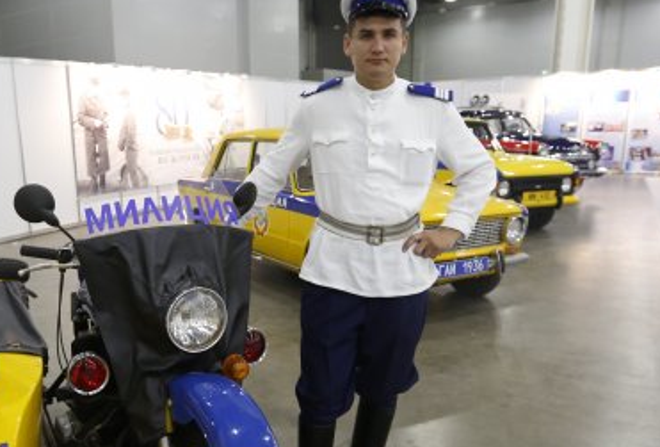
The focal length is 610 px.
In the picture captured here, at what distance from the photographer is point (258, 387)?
3.45 m

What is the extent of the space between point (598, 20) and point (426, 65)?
5822 millimetres

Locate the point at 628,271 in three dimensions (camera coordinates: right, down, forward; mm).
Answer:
(2814, 521, 6646)

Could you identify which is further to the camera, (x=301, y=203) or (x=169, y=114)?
(x=169, y=114)

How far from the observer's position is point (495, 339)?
455cm

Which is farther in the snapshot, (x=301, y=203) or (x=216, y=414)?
(x=301, y=203)

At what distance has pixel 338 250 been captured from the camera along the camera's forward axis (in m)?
2.12

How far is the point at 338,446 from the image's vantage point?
9.55 ft

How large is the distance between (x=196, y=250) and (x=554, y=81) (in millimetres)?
14236

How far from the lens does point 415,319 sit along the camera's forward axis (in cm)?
220

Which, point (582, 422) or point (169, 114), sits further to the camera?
point (169, 114)

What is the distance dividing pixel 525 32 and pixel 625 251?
18.7 m

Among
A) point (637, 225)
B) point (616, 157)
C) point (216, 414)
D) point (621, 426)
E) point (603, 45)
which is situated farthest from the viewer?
point (603, 45)

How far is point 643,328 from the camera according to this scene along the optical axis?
16.0 ft

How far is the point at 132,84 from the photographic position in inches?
375

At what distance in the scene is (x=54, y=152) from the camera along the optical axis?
8.18 meters

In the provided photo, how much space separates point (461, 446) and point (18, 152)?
22.7ft

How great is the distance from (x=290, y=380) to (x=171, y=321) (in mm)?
2102

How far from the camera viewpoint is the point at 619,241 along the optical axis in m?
8.21

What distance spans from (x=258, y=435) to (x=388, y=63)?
1254mm

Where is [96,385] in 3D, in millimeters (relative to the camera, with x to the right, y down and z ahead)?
(-689, 477, 1673)

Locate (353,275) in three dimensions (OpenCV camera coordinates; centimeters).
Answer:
(6, 18, 209)

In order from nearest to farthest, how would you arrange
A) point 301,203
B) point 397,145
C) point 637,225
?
point 397,145 < point 301,203 < point 637,225
